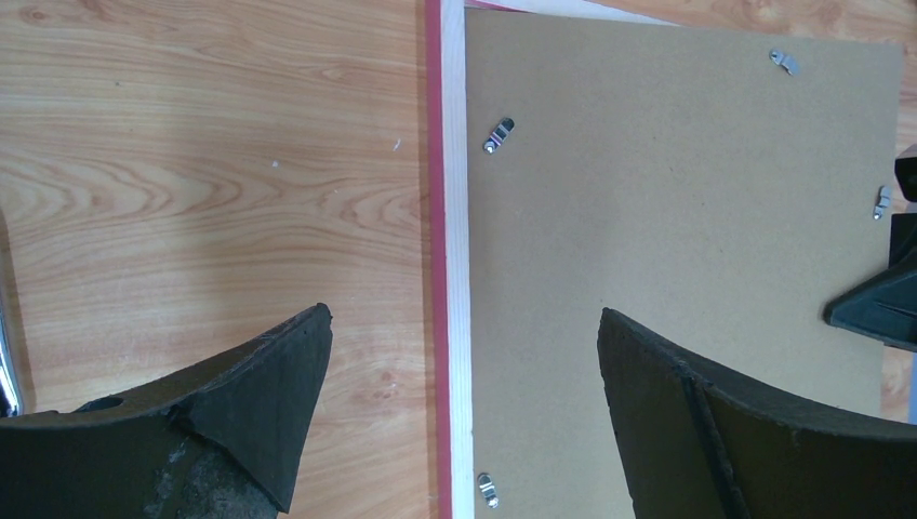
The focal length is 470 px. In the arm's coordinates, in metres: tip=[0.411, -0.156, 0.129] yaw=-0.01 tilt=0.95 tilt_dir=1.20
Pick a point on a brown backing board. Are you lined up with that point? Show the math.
Brown backing board: pixel (673, 189)
Spot straight below the gripper: (365, 289)
Error right in the image ~ 0.192 m
Error up in the image ~ 0.064 m
Image right, in the arm's axes = (cos(yaw), sin(yaw)) = (cos(-0.01), sin(-0.01)) = (1.000, -0.010)
Image up, in the arm's axes = (-sin(yaw), cos(yaw)) = (0.010, 1.000)
Move = error right * image right + error up * image up = 0.192 * (1.000, -0.010) + 0.064 * (0.010, 1.000) = (0.193, 0.062) m
Target = tip + move = (0.411, -0.156) + (0.193, 0.062) = (0.604, -0.094) m
Distance to move = sqrt(0.193**2 + 0.062**2) = 0.203 m
Lined up (within 0.02 m)? 0.203 >= 0.02, so no
